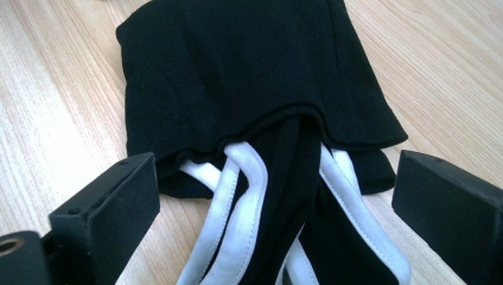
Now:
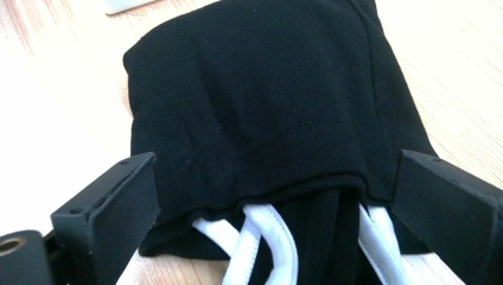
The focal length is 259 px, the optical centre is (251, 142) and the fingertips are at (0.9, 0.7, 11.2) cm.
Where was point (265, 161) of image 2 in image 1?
[240, 105]
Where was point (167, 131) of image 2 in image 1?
[157, 91]
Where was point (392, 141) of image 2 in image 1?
[353, 99]
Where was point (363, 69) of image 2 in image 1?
[326, 37]
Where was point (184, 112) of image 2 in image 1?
[171, 74]
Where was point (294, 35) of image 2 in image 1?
[265, 5]
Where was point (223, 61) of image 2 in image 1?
[204, 28]
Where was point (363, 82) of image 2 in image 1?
[326, 48]
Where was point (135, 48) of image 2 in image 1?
[127, 22]
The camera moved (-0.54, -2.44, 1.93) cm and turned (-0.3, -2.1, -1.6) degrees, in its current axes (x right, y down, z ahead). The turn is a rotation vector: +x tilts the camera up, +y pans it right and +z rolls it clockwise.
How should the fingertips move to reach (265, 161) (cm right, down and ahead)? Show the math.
Same point in image 1: (240, 105)
Lens distortion: small
With the camera's turn undone = (240, 105) rotated by (0.3, 2.1, 1.6) degrees = (251, 103)
Disparity in y = 103 - 161 = -58 px
Pixels from centre = 103 - 142 = -39 px
Depth = (focal length * move down - pixels from centre * move ahead) / disparity = (259 * (-2.44) - (-39) * 1.93) / (-58) = (-631.96 - (-75.27)) / (-58) = -556.69 / (-58) = 9.6 cm
Right of the camera = (x - centre x) * depth / focal length = (265 - 251) * 9.6 / 259 = 0.5 cm
Down from the camera = (y - centre y) * depth / focal length = (161 - 142) * 9.6 / 259 = 0.7 cm
Offset = (right, down, depth) - fingertips = (0.5, 0.7, 9.6) - (0.9, 0.7, 11.2) = (-0.4, 0.0, -1.6) cm
Between the fingers? yes
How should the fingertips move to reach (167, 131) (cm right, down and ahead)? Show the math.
Same point in image 1: (157, 91)
Lens distortion: small
With the camera's turn undone = (157, 91) rotated by (0.3, 2.1, 1.6) degrees = (169, 88)
Disparity in y = 88 - 131 = -43 px
Pixels from centre = 88 - 142 = -54 px
Depth = (focal length * move down - pixels from centre * move ahead) / disparity = (259 * (-2.44) - (-54) * 1.93) / (-43) = (-631.96 - (-104.22)) / (-43) = -527.74 / (-43) = 12.3 cm
Right of the camera = (x - centre x) * depth / focal length = (167 - 251) * 12.3 / 259 = -4.0 cm
Down from the camera = (y - centre y) * depth / focal length = (131 - 142) * 12.3 / 259 = -0.5 cm
Offset = (right, down, depth) - fingertips = (-4.0, -0.5, 12.3) - (0.9, 0.7, 11.2) = (-4.9, -1.2, 1.1) cm
Between the fingers? maybe
